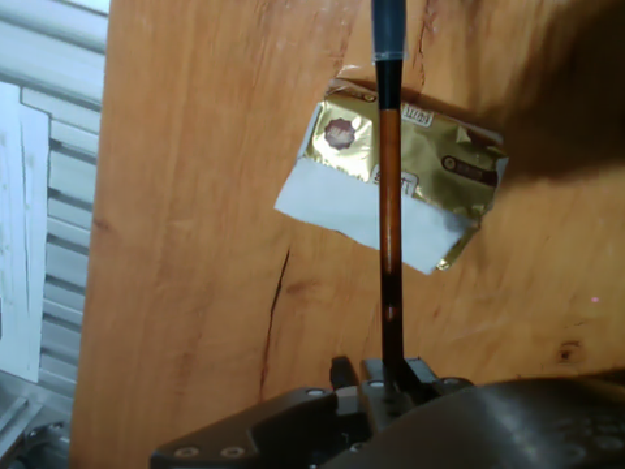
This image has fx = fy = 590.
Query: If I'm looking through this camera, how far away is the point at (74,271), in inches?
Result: 20.8 in
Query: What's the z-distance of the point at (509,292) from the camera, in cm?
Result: 45.3 cm
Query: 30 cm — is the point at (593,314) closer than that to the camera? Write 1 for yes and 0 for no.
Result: 0
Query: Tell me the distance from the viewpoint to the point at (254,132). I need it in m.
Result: 0.430 m
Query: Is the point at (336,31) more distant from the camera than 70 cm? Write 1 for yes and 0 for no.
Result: 0
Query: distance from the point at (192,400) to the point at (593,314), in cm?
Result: 36.2 cm
